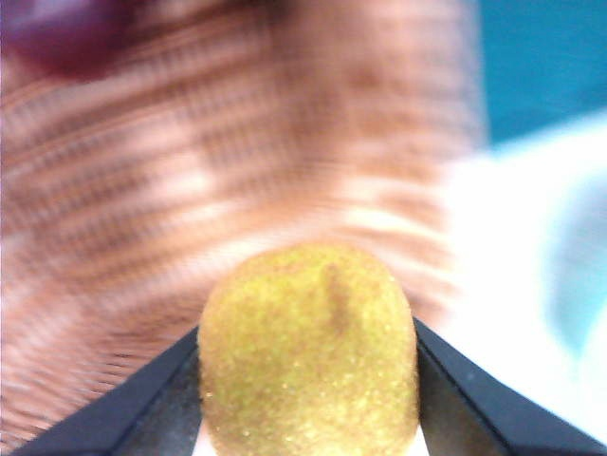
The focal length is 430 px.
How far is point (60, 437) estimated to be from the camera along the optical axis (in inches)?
2.79

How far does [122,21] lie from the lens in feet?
0.470

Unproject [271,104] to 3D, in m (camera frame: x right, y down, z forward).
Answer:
(-0.017, -0.053, 0.184)

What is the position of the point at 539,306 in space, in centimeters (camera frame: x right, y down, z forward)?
(12.5, 4.3, 23.7)

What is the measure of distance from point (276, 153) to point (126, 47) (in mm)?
69

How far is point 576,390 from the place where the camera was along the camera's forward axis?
10.09 inches

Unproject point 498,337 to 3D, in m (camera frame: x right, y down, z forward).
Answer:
(0.104, 0.060, 0.240)

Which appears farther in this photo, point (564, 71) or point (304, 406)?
point (564, 71)

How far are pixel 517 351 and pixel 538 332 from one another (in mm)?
16

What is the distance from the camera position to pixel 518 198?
21.7 cm

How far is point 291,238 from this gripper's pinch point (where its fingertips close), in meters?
0.084

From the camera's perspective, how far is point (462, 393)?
0.083 meters

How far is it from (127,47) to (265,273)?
4.44 inches

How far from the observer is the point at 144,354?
19.8 centimetres

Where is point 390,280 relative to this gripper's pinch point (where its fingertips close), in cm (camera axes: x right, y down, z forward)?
(1.8, -1.7, -1.8)

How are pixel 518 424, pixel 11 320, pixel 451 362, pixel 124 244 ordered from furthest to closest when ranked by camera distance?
1. pixel 124 244
2. pixel 11 320
3. pixel 451 362
4. pixel 518 424

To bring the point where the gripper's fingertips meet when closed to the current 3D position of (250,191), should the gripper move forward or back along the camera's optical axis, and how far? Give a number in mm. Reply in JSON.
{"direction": "forward", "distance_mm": 71}

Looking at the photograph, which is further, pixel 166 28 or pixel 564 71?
pixel 564 71

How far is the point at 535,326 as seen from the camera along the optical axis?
24.0 cm

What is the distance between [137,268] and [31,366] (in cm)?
5.5

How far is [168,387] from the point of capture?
8.9cm

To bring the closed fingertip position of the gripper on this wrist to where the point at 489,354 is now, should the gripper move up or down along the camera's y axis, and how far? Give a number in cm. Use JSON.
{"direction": "down", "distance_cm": 4.1}

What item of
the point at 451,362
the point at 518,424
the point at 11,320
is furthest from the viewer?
the point at 11,320

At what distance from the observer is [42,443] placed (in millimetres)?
70

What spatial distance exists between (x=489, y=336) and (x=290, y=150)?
15.1 centimetres

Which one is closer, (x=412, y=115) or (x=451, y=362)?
(x=451, y=362)

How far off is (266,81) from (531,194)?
14.1cm
